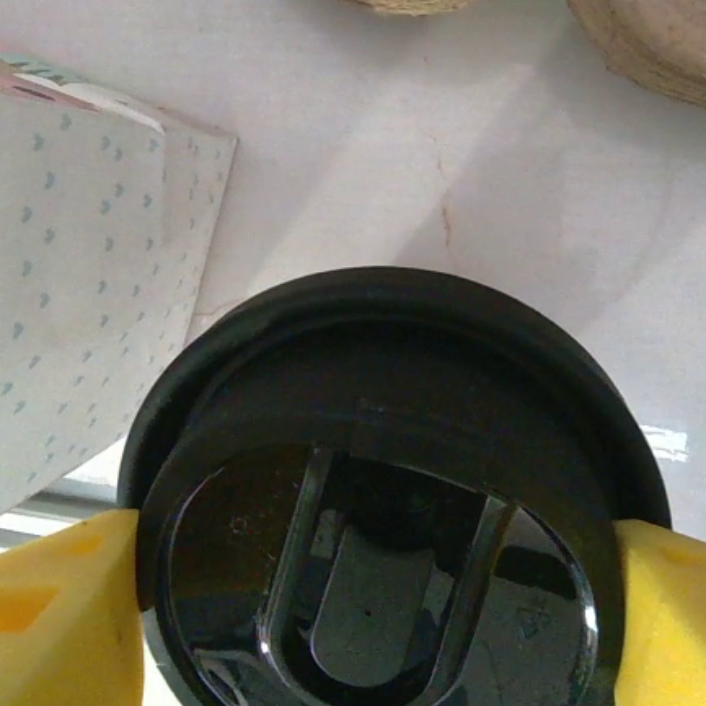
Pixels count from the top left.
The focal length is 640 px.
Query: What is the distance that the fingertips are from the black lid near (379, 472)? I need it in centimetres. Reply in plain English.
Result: The distance from the fingertips to the black lid near (379, 472) is 2.0 cm.
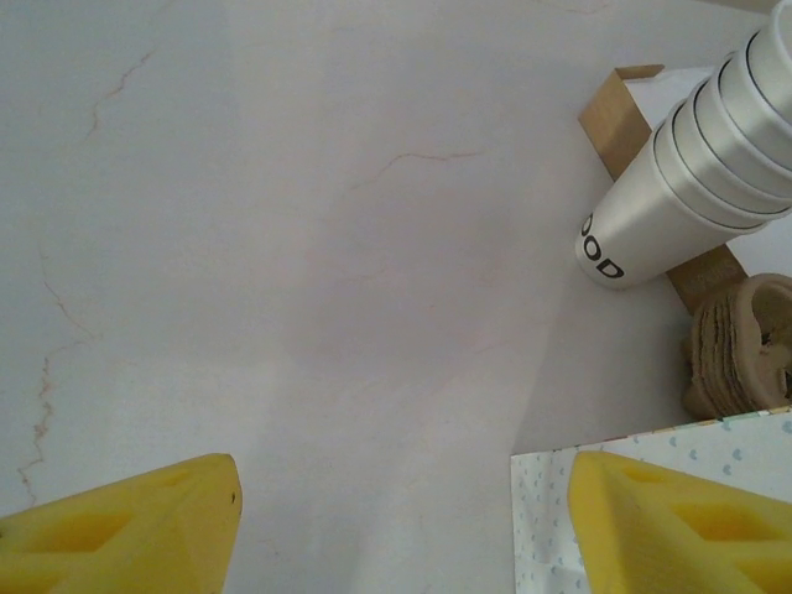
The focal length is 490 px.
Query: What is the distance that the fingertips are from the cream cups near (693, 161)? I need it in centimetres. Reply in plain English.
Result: The distance from the fingertips to the cream cups near (693, 161) is 25.5 cm.
